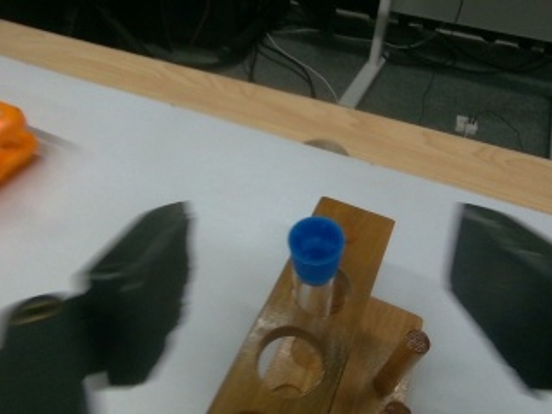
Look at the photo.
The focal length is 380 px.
measured depth of the spot at 489,40 (centimeters)	173.5
the spot at 68,192 distance to camera (centimeters)	29.2
point-to-point distance the spot at 68,192–the spot at 454,80 (centimeters)	164.4
further back: the spot at 90,307 or the spot at 454,80	spot at 454,80
direct distance the spot at 444,43–the spot at 261,131 (centimeters)	177.6
greater camera distance (the spot at 444,43, the spot at 261,131)	spot at 444,43
